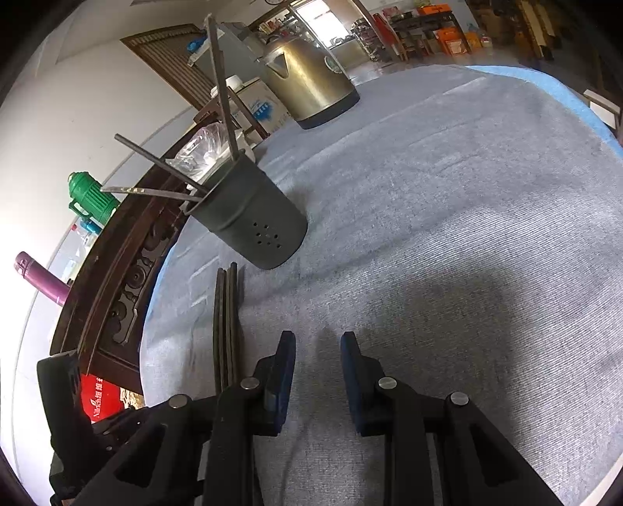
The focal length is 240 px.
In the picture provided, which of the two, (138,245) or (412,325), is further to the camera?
(138,245)

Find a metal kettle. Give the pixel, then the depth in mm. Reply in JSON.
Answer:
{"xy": [308, 78], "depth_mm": 351}

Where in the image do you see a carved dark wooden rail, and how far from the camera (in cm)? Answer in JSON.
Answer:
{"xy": [129, 280], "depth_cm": 46.8}

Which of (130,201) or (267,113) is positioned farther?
(267,113)

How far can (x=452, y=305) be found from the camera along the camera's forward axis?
0.12 metres

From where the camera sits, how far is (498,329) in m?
0.10

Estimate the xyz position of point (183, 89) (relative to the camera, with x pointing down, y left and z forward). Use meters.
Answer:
(-2.037, 1.448, 1.738)

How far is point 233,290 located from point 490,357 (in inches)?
9.46

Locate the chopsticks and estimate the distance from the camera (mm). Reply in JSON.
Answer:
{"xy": [227, 326], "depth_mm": 224}

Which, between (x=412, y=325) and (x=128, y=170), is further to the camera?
(x=128, y=170)

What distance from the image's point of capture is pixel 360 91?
456 mm

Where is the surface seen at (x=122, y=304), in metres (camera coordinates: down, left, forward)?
(0.072, 0.471, 0.441)

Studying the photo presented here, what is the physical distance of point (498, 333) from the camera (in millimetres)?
99

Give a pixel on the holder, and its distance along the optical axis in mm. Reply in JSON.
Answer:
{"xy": [254, 222], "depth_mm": 200}

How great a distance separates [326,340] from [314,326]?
0.056 ft

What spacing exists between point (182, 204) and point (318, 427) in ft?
2.36

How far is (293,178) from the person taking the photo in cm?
33.8

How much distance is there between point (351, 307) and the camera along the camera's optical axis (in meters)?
0.17

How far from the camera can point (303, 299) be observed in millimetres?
195

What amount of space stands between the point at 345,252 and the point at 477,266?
0.11 meters

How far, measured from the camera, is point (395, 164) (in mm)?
222
